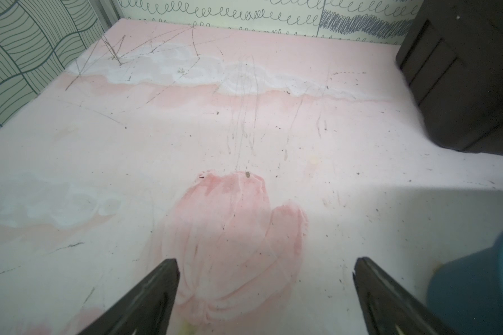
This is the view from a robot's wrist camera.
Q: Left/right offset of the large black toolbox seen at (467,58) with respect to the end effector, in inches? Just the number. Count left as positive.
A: -7.5
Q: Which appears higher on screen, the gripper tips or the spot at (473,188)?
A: the spot at (473,188)
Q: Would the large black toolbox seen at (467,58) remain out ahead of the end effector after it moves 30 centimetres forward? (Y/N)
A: N
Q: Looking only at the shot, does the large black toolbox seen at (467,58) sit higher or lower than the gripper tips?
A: higher
